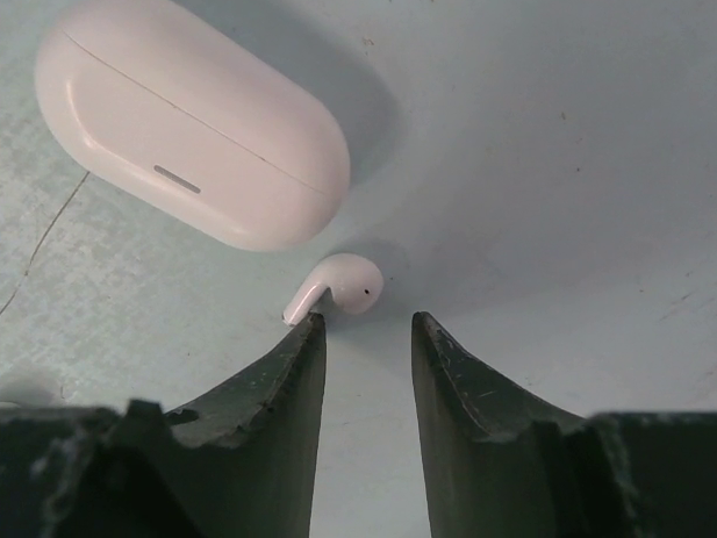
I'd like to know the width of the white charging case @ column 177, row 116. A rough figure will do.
approximately 0.04 m
